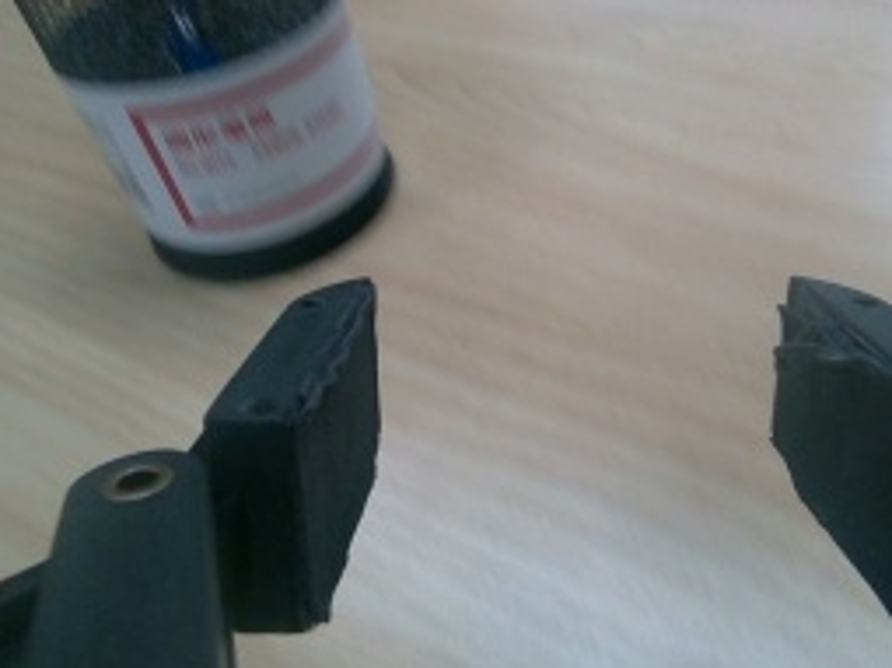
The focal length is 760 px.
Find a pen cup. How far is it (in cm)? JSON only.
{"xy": [190, 29], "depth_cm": 17.8}
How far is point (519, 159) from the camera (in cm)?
26.0
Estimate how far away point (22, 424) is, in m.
0.204
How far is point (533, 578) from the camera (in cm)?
15.9
